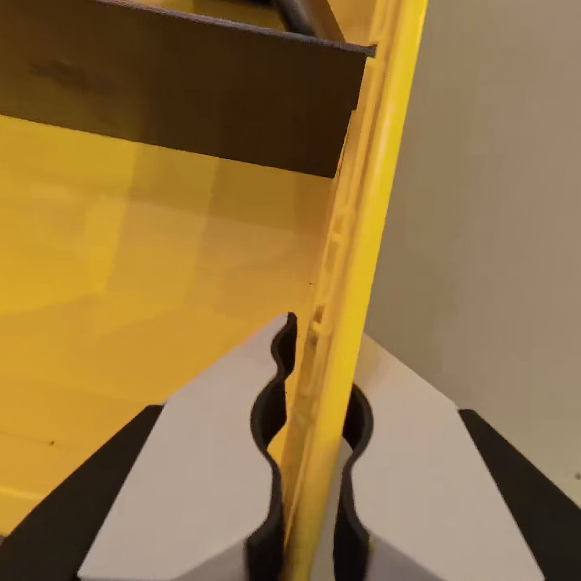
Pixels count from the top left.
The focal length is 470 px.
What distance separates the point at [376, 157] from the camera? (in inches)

4.0 inches.

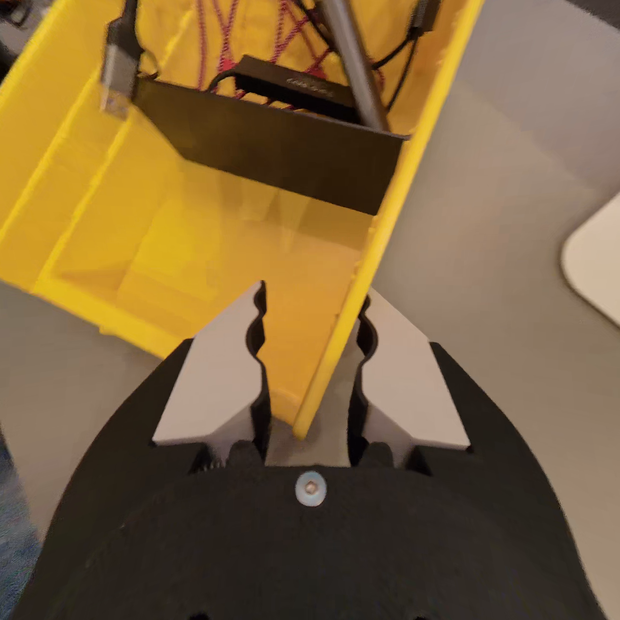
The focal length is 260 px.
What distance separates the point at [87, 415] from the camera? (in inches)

8.1 inches.

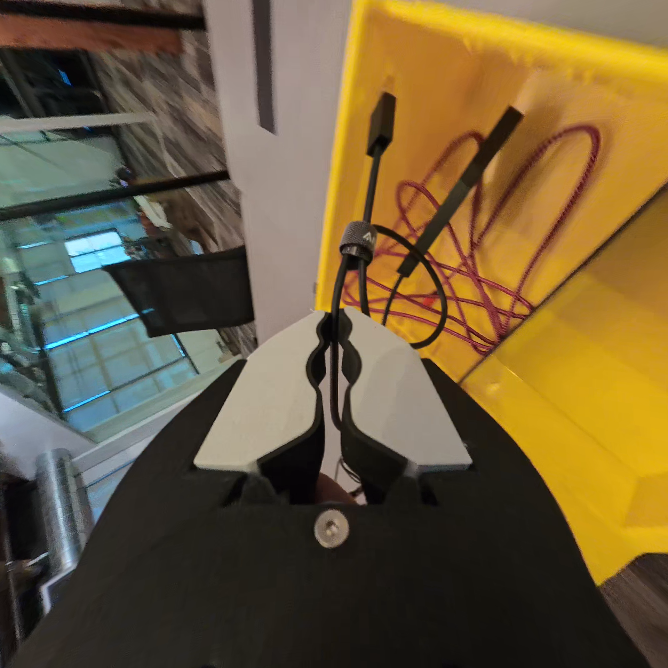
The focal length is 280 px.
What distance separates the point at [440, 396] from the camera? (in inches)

3.1 inches.

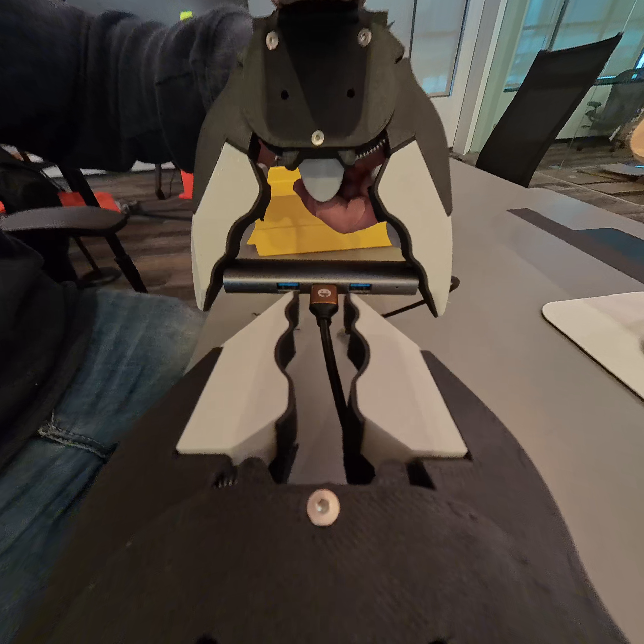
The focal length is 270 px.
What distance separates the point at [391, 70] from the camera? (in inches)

4.7 inches.

